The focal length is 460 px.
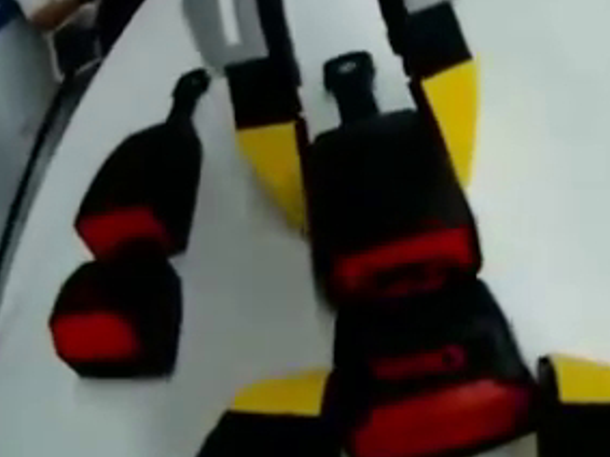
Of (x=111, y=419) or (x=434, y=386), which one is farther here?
(x=111, y=419)

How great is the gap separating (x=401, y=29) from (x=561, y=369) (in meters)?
0.117

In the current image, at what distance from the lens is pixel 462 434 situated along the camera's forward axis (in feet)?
0.323

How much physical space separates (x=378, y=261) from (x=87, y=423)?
137 mm

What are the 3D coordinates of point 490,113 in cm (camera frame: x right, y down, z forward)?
(8.3, -5.2, 18.9)

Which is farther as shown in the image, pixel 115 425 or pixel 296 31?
pixel 296 31

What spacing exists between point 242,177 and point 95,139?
0.482 ft

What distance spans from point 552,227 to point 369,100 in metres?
0.103

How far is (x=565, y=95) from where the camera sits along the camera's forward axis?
18.0 cm

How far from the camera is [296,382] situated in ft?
0.343

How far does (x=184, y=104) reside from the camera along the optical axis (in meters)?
0.270

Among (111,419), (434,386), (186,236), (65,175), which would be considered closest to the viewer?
(434,386)

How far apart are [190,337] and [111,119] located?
20.2 centimetres

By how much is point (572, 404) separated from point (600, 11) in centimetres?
25.5

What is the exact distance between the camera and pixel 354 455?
106 millimetres

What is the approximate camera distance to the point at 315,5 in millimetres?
318

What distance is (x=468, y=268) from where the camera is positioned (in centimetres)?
12.9

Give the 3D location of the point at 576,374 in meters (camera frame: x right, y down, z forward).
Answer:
(0.059, 0.036, 0.087)

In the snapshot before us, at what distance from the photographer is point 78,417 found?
0.161 metres

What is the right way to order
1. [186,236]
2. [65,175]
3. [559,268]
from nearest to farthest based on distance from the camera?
[559,268]
[186,236]
[65,175]

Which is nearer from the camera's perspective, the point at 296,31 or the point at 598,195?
the point at 598,195

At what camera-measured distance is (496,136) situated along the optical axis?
0.179m

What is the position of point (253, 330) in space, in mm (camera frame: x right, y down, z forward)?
(-20, 37, 161)
